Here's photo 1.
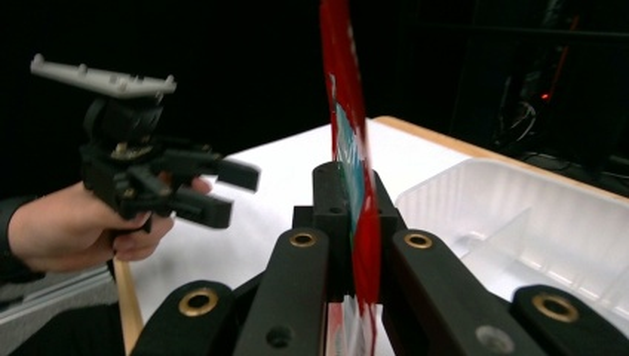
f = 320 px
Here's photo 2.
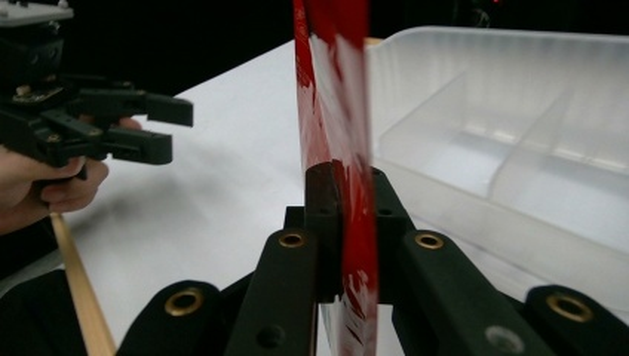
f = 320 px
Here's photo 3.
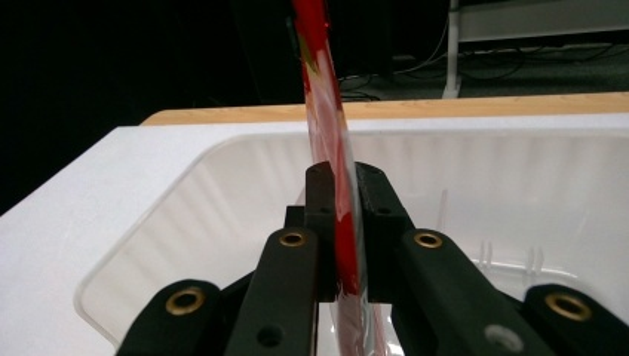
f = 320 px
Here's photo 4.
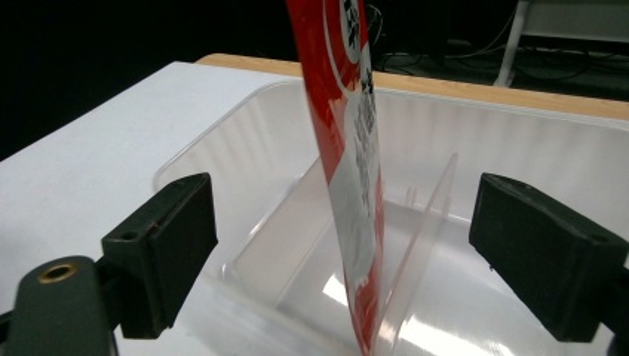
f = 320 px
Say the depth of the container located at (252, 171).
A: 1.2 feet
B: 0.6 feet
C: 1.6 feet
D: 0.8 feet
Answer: D: 0.8 feet
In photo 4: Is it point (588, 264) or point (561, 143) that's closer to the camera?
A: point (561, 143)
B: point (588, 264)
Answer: B: point (588, 264)
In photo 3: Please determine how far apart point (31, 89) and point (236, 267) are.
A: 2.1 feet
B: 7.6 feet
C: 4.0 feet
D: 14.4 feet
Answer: C: 4.0 feet
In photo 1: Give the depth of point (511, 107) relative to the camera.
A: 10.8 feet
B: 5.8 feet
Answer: B: 5.8 feet
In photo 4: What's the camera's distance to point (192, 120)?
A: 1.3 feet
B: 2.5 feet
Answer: A: 1.3 feet
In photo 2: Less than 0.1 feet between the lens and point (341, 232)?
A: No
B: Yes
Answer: A: No
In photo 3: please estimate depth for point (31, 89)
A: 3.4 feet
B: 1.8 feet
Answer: A: 3.4 feet
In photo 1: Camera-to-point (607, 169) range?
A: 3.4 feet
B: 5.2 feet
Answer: B: 5.2 feet
